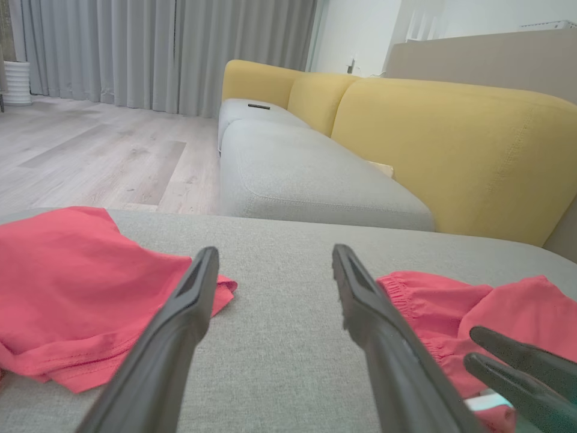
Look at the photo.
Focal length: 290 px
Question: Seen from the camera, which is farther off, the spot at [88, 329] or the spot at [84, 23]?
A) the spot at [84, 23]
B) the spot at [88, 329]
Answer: A

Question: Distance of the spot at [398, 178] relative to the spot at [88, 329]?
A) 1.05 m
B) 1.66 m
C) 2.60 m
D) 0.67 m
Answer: A

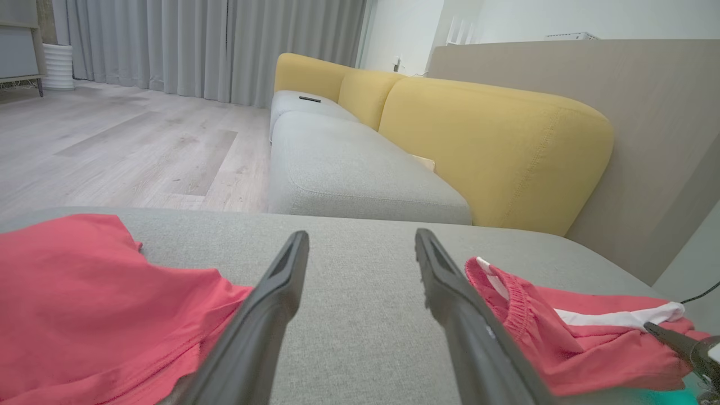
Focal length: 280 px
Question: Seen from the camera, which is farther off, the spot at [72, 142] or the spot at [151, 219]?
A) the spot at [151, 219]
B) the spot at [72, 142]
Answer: B

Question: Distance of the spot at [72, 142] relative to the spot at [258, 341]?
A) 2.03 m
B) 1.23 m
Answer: A

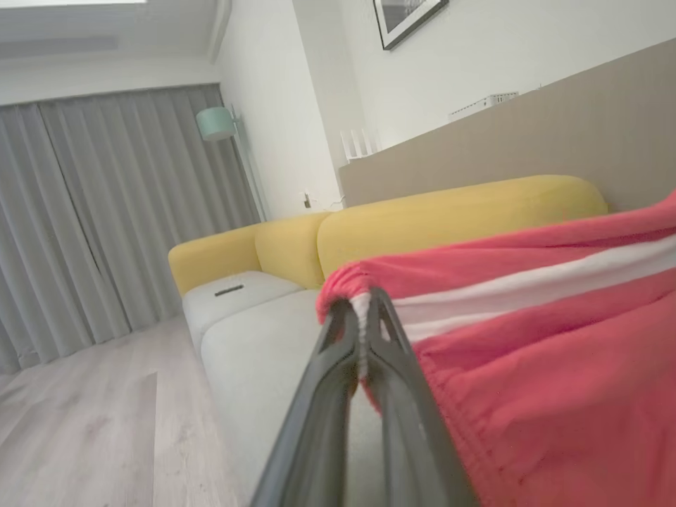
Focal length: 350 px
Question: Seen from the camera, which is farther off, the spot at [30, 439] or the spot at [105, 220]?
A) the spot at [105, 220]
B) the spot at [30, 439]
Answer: A

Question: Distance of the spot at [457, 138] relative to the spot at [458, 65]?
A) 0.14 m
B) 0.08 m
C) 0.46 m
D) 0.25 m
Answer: C

